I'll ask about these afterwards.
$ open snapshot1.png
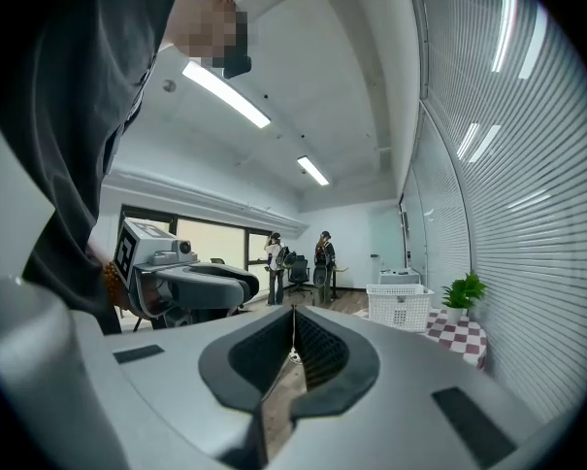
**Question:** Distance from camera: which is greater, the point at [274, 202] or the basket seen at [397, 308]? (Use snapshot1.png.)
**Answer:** the point at [274, 202]

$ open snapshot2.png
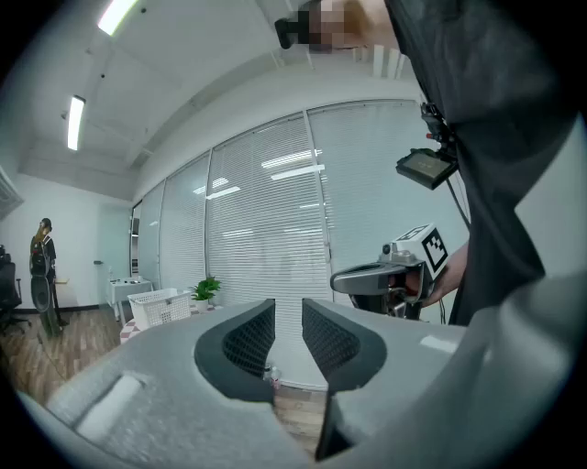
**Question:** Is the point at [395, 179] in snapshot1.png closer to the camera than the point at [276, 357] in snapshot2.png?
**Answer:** no

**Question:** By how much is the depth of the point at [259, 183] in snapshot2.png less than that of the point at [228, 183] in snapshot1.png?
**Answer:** 1.73 m

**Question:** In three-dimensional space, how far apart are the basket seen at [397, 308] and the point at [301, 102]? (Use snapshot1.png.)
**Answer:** ~2.86 m

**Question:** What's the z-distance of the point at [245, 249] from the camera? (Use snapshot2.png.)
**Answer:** ~1.09 m

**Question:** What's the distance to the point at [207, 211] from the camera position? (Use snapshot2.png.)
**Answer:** ~1.27 m

